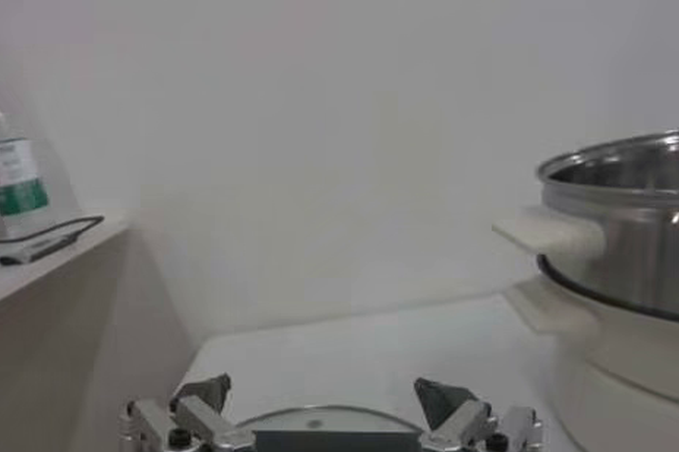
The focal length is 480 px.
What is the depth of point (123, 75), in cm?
66.7
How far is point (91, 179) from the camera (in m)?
0.717
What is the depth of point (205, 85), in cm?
65.9
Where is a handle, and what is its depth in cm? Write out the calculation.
Position in the image: (549, 233)
Opposite edges: (504, 220), (603, 249)
Span in the image = √((603 - 504)² + (249 - 220)²) = 103 px
Actual span ≈ 7.5 cm
Depth = focal length · actual span / span in the image = 480 · 7.5 / 103 = 35.0 cm
